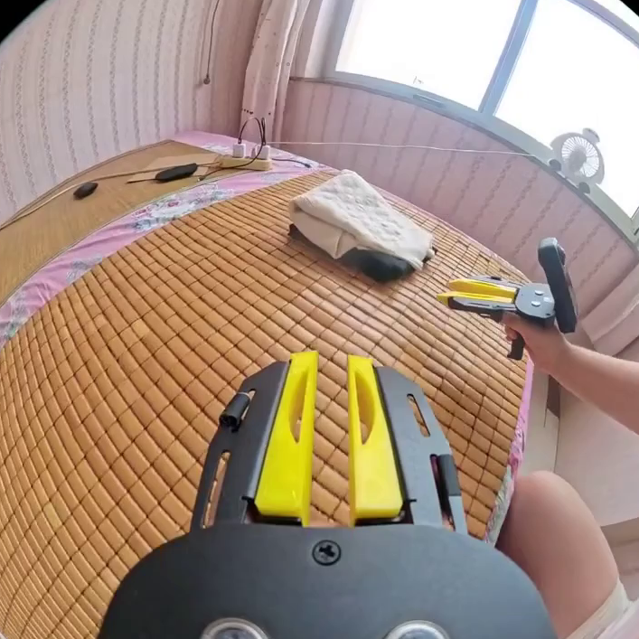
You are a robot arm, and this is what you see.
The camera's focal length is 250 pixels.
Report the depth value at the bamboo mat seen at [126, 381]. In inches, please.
13 inches

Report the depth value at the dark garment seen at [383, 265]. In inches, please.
20 inches

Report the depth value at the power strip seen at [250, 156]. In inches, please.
35 inches

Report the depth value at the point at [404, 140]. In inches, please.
49 inches

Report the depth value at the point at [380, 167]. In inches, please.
55 inches

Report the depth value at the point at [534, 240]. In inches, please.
42 inches

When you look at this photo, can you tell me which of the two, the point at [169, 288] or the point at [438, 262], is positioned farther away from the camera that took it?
the point at [438, 262]

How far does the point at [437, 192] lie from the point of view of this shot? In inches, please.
50 inches

